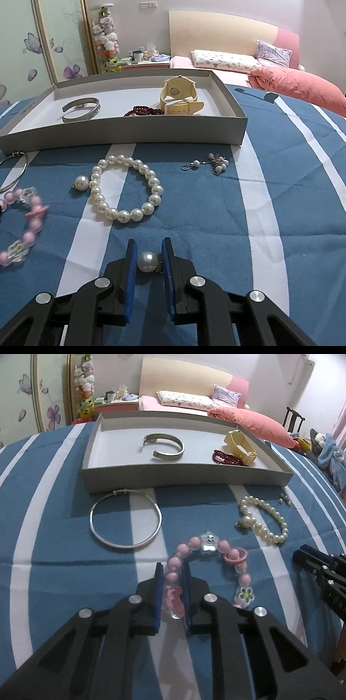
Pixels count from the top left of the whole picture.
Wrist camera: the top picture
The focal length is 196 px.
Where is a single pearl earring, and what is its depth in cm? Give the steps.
Location: (147, 261)
Edges: (149, 251), (149, 273)
Span in pixels = 273 - 251 = 22 px
Physical span ~ 1.4 cm
Distance from the camera = focal length * physical span / span in pixels = 196 * 1.4 / 22 = 12.5 cm
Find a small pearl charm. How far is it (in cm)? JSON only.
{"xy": [213, 163], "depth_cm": 17.7}
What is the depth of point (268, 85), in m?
0.85
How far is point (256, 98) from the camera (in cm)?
28.6
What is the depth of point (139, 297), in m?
0.11
